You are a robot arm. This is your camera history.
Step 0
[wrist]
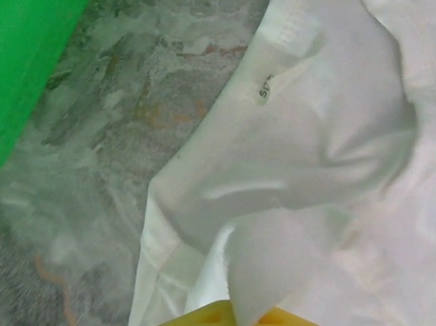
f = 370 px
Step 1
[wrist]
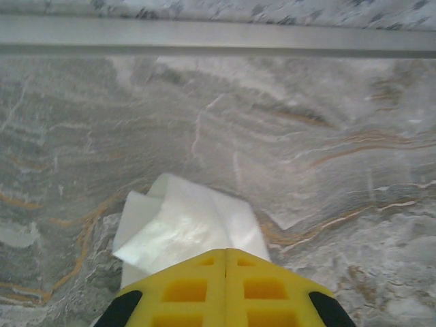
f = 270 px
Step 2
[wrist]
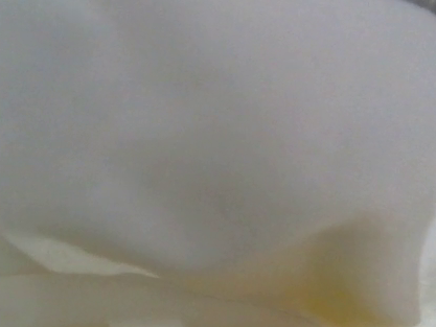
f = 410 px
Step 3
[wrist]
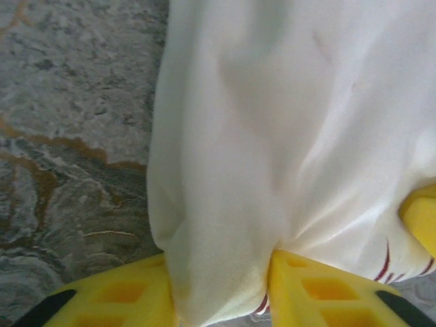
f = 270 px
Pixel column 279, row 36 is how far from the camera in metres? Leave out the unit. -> 0.069
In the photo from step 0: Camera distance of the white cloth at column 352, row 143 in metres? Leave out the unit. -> 0.190
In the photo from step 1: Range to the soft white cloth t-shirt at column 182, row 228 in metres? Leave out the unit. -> 0.123
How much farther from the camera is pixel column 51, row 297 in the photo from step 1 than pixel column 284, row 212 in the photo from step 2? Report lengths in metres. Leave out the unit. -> 0.046
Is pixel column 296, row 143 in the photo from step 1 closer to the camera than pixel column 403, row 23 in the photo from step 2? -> no
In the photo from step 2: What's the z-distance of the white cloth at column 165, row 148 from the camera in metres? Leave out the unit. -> 0.092
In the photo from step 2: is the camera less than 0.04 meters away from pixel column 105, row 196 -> no
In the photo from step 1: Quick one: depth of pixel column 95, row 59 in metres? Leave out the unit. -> 0.167
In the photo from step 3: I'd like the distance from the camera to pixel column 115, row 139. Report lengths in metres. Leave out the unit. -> 0.072
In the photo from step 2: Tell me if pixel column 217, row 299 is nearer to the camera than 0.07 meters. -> no
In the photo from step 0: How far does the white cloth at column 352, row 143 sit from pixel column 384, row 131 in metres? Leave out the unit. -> 0.018
